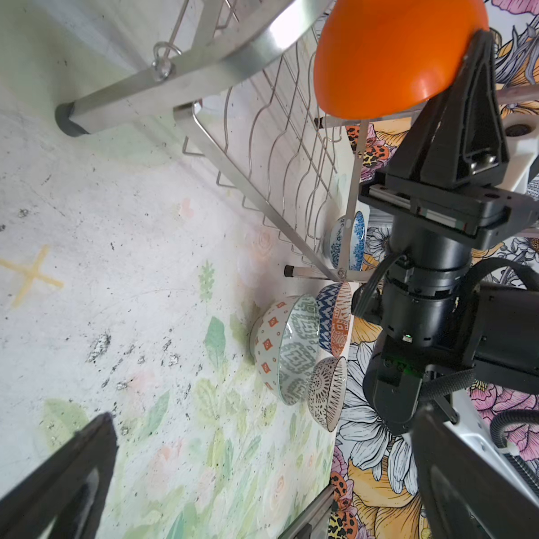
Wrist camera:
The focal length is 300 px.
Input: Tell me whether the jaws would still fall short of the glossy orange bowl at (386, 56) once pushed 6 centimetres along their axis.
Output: Yep.
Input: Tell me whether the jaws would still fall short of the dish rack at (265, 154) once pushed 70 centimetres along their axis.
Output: Nope.
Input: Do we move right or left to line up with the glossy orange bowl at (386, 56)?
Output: Right.
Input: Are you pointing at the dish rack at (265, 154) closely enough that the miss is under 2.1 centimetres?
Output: Nope.
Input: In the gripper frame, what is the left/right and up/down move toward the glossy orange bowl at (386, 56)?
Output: Right: 7.2 centimetres and up: 10.7 centimetres.
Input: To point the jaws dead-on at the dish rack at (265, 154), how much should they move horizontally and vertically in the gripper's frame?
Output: Right: 0.3 centimetres and up: 3.2 centimetres.
